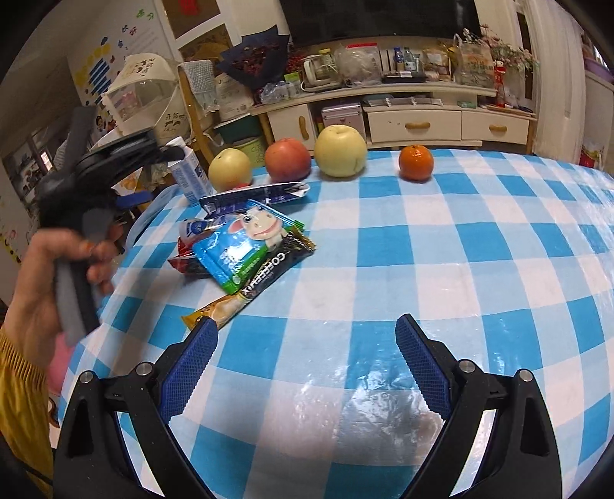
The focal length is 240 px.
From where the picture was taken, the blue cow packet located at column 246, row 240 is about 0.242 meters away.
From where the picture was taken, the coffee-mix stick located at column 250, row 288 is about 0.222 meters away.
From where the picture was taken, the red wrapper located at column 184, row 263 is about 0.244 meters away.
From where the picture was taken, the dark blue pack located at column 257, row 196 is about 0.293 meters away.
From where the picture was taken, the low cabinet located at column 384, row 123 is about 1.095 meters away.
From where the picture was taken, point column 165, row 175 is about 1.300 meters away.
